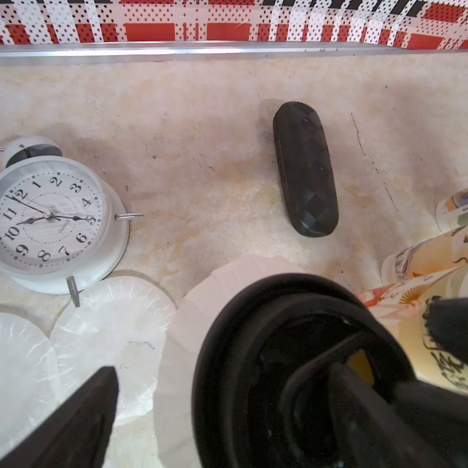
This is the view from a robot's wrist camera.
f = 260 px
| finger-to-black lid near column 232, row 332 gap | 1.6 cm |
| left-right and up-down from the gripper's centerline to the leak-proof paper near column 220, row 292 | 0.0 cm to the left, 2.0 cm up |
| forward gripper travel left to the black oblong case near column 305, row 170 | 23.1 cm |
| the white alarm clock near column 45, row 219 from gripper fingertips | 20.9 cm |
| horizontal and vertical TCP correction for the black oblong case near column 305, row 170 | 9.4 cm to the right, 1.1 cm up |
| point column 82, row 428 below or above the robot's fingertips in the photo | below |
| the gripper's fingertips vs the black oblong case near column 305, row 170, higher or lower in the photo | lower |
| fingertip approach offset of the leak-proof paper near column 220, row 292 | 2.1 cm |
